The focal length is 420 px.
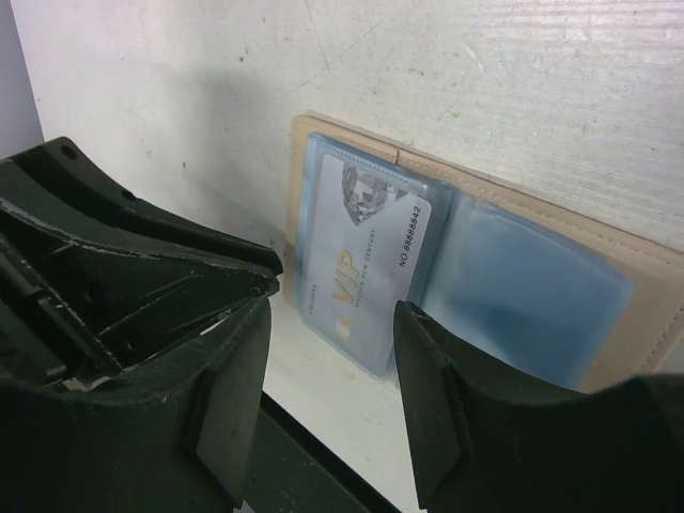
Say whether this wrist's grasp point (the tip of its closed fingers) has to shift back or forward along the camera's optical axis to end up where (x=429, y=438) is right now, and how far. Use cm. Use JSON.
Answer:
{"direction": "back", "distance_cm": 5.6}

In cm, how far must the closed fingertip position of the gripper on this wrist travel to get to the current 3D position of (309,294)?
6.3

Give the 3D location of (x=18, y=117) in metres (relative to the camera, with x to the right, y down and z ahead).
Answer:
(-0.409, -0.176, 0.530)

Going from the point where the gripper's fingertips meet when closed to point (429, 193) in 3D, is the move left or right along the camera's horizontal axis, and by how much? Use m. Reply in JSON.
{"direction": "right", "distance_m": 0.034}

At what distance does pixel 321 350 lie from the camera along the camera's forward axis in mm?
238

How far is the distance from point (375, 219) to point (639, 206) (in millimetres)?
86

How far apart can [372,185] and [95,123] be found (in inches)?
12.86

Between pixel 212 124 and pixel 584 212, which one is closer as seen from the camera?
pixel 584 212

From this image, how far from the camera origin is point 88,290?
181mm

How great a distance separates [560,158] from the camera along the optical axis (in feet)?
0.410

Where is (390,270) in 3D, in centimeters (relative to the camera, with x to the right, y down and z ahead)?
(2.0, 0.6, 16.8)

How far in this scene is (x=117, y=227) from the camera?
0.198 metres

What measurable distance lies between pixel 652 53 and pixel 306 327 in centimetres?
19.1

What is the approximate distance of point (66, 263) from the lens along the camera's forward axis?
6.84 inches

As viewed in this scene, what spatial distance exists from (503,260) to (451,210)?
26 mm

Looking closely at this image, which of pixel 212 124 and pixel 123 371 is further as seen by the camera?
pixel 212 124

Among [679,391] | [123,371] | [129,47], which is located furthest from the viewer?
[129,47]

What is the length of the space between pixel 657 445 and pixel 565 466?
0.048ft

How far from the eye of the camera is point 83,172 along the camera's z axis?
195mm

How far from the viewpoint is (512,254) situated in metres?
0.142

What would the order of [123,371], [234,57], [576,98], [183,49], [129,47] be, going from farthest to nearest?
1. [129,47]
2. [183,49]
3. [234,57]
4. [123,371]
5. [576,98]

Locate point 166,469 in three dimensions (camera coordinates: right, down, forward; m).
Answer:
(-0.026, 0.032, 0.061)

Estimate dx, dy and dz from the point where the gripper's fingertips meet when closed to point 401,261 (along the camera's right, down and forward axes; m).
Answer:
(0.027, -0.016, 0.014)

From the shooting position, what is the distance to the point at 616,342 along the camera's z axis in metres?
0.129

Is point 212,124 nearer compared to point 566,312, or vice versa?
point 566,312

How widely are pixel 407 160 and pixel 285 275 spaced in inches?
4.24

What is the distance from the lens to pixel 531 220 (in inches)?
5.31
